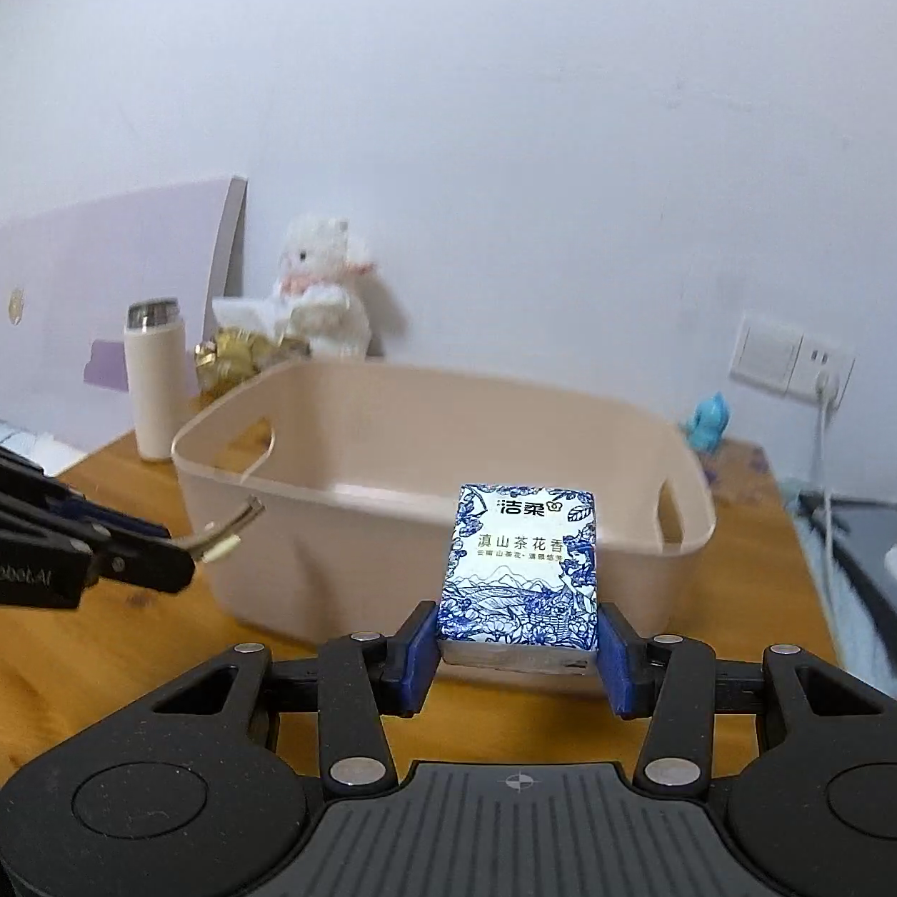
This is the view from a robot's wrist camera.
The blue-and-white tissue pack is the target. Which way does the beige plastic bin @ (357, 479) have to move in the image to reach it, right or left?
right
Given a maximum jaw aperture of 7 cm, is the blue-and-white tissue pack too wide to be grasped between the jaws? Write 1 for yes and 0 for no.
0
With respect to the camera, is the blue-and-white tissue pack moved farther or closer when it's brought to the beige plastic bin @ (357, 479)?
farther
